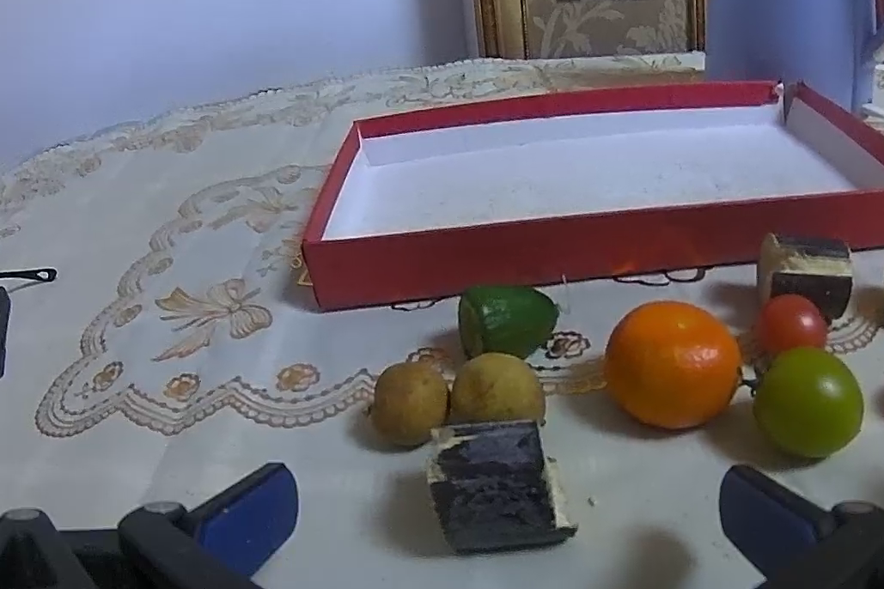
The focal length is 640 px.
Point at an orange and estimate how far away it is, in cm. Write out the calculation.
Pixel: (669, 357)
Edge pixels: (609, 340), (735, 390)
Size in pixels = sqrt((735 - 609)^2 + (390 - 340)^2) = 136 px
Actual size ≈ 4.3 cm
Depth = focal length * actual size / size in pixels = 640 * 4.3 / 136 = 20.2 cm
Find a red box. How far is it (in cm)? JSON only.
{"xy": [560, 187], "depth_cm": 36.4}
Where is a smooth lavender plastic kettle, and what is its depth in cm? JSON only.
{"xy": [794, 1], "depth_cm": 40.9}
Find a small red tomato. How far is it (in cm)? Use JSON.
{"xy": [789, 318], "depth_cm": 21.6}
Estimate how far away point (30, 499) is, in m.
0.185
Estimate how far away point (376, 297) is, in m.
0.277
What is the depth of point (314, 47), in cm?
93.0
